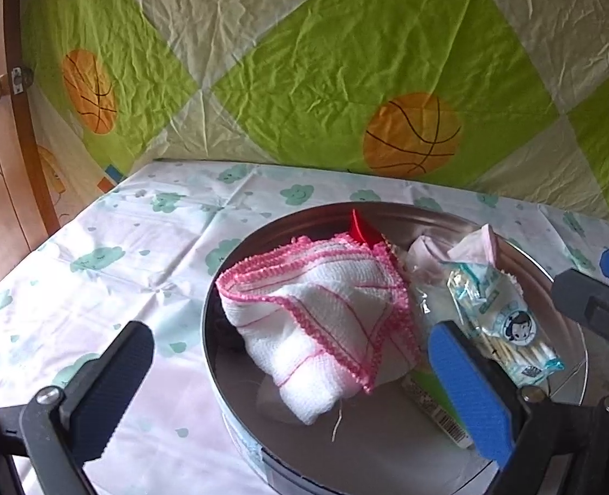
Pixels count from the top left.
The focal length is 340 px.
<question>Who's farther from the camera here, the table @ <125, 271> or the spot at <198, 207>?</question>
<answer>spot at <198, 207></answer>
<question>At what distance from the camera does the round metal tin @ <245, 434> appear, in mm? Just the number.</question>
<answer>132</answer>
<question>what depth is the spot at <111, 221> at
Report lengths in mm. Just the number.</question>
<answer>386</answer>
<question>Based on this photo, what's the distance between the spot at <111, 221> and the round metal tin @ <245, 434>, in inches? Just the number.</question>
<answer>14.2</answer>
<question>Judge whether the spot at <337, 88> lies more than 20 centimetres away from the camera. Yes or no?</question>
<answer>Yes.</answer>
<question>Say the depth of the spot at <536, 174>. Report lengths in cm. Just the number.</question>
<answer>46.2</answer>
